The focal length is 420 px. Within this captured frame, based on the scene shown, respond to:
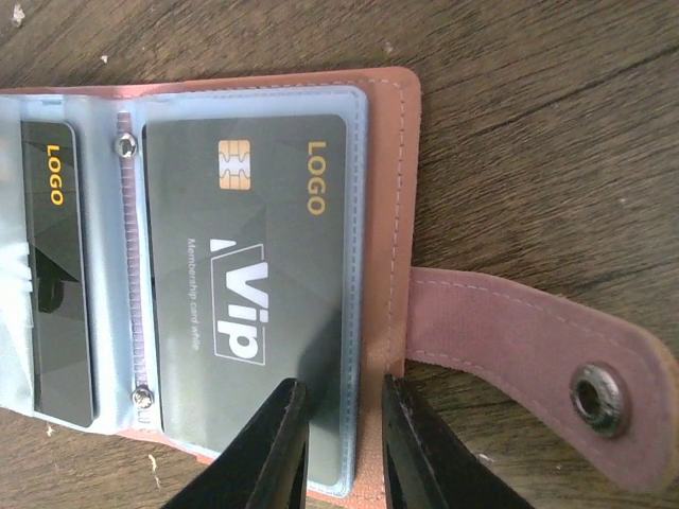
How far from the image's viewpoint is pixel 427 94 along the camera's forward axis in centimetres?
8.5

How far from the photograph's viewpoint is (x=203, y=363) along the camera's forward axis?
10.4 cm

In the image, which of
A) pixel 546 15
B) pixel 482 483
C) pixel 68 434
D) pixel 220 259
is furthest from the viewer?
pixel 68 434

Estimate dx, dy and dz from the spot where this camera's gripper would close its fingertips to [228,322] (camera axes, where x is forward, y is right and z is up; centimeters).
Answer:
(0.4, -2.8, 1.8)

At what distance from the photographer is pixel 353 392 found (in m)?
0.092

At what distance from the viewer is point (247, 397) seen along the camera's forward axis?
0.101m

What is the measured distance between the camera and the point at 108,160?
0.338ft

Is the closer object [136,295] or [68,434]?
[136,295]

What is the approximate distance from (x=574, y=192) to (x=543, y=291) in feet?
0.066

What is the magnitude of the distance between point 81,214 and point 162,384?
0.049 m

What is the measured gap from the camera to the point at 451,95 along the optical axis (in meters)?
0.084

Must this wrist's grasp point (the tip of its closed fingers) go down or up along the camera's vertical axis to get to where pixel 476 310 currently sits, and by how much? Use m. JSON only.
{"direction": "up", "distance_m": 0.023}

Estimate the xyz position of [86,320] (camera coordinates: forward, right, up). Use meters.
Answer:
(0.111, -0.068, -0.018)

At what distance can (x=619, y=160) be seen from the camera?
75 mm

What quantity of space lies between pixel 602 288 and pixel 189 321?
0.092m

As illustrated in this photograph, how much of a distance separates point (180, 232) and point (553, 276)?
0.274ft

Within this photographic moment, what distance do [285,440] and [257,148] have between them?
5.8 centimetres

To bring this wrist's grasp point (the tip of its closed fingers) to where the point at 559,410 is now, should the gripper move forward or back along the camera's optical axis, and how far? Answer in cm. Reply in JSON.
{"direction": "back", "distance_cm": 2.6}

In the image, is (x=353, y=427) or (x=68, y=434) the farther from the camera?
(x=68, y=434)

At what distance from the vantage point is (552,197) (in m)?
0.080

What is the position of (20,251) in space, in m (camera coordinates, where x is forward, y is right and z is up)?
(0.113, -0.088, 0.001)

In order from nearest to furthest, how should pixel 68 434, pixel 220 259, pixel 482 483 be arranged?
pixel 482 483 < pixel 220 259 < pixel 68 434

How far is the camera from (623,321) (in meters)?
0.062

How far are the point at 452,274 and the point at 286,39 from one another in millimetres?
64

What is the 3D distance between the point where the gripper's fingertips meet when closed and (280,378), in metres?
0.016

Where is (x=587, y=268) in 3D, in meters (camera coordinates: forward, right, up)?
(0.080, 0.049, -0.003)
